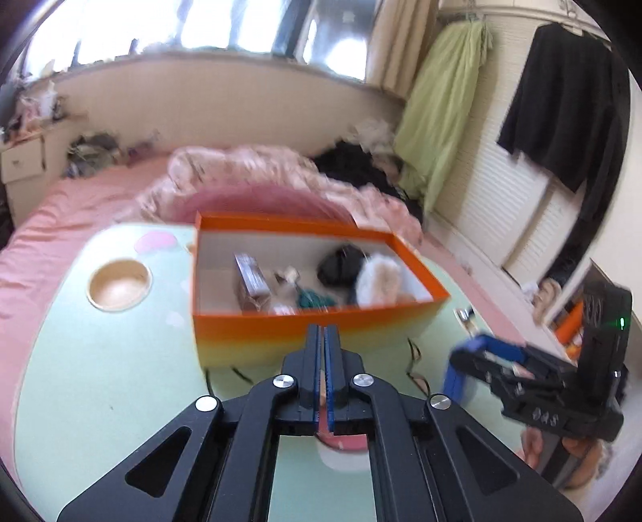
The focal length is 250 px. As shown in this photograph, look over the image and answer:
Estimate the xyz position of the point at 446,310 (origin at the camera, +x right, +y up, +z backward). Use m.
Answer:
(0.186, -0.062, -0.326)

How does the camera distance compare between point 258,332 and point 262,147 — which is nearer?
point 258,332

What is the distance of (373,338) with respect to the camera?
0.210 metres

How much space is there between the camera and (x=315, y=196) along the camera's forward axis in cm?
41.1

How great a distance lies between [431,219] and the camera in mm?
1128

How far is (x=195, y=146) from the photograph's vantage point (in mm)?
1056

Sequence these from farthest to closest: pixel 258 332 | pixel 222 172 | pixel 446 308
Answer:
pixel 222 172, pixel 446 308, pixel 258 332

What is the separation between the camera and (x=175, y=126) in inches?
37.29

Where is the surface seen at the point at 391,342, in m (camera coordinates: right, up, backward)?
(0.073, -0.075, -0.238)

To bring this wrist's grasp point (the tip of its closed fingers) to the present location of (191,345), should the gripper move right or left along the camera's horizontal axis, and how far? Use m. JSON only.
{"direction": "left", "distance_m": 0.106}

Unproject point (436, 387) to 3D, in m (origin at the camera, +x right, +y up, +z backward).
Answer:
(0.120, -0.122, -0.213)

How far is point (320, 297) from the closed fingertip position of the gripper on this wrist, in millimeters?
107

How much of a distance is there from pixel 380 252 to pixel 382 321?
0.461ft

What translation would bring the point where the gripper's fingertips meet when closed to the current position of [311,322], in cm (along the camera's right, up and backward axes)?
(-0.5, -0.1, -3.2)

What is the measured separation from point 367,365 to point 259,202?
0.271 meters

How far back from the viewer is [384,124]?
1.179 m

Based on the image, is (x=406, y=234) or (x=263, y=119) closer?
(x=406, y=234)

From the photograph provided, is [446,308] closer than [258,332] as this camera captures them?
No

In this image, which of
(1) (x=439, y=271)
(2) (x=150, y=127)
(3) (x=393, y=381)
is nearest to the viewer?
(3) (x=393, y=381)

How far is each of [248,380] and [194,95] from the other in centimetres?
131.4

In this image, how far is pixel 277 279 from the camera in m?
0.247

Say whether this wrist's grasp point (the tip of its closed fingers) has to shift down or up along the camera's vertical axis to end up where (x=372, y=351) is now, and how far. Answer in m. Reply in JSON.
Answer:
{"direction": "down", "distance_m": 0.047}

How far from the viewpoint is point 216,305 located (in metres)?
0.212

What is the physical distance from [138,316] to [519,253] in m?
1.110

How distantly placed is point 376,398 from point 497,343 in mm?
192

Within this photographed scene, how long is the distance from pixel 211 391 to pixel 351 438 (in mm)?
111

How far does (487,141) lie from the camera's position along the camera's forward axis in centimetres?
78.7
